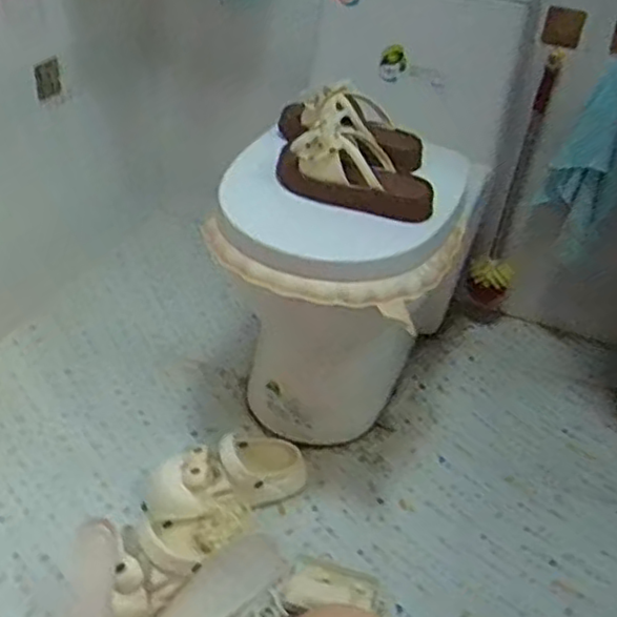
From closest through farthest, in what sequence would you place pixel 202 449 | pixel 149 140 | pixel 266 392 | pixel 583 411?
pixel 202 449
pixel 266 392
pixel 583 411
pixel 149 140

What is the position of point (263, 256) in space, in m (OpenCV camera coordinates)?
(-0.057, -0.065, 0.909)

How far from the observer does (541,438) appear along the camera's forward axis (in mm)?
1243

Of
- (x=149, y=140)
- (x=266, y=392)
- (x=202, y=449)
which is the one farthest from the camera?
(x=149, y=140)

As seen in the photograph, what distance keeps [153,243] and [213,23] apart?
0.454 m

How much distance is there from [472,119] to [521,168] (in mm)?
138

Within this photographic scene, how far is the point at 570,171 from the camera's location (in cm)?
128.7

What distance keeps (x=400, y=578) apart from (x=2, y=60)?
102.9 centimetres

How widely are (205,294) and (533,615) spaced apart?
84.4 cm

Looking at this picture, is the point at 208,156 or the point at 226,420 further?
the point at 208,156

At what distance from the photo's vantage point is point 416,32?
1.174 metres

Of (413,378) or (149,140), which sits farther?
(149,140)

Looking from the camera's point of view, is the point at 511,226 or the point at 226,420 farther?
the point at 511,226

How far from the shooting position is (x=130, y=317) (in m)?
1.410

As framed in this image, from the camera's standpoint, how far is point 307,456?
114.3 cm

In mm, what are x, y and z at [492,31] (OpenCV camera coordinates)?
(296, -447, 1147)

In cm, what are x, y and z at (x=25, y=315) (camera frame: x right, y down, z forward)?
(-51.9, 1.3, 132.4)

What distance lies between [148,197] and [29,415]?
51.2cm

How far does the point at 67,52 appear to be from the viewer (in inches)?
49.21

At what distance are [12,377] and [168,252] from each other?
0.420m

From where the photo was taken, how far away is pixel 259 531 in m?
1.015

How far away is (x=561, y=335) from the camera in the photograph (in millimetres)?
1446

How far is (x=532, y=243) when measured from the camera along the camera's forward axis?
1.429 meters
